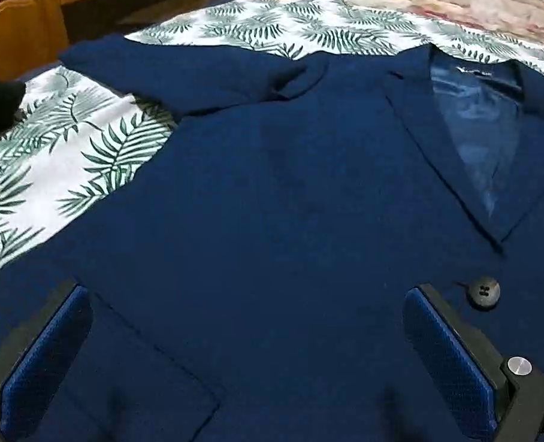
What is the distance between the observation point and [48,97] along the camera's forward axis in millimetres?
479

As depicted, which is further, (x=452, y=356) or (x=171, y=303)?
(x=171, y=303)

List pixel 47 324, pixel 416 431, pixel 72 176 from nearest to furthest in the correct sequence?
pixel 47 324 < pixel 416 431 < pixel 72 176

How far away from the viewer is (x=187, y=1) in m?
1.259

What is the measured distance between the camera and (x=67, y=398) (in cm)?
16.9

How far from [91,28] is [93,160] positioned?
3.830 feet

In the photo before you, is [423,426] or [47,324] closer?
[47,324]

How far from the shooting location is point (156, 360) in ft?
0.647

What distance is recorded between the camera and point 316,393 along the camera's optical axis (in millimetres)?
189

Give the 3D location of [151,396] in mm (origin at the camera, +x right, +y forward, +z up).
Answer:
(-64, 181, -98)

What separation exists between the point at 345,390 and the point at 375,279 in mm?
81

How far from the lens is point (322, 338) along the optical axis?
0.705 ft

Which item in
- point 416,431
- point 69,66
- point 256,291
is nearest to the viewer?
point 416,431

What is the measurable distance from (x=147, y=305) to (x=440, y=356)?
0.599 ft

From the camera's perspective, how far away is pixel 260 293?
239 mm

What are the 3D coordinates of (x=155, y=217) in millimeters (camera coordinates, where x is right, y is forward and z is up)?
(-92, 284, 2)

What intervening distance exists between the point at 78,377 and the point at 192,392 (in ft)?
0.221

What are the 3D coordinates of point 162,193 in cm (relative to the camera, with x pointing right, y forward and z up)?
(-9.3, 30.4, 2.3)

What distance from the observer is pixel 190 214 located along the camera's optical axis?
28.7cm

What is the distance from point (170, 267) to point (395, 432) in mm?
179

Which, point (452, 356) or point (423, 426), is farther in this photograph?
point (423, 426)

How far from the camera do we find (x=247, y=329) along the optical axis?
8.61 inches
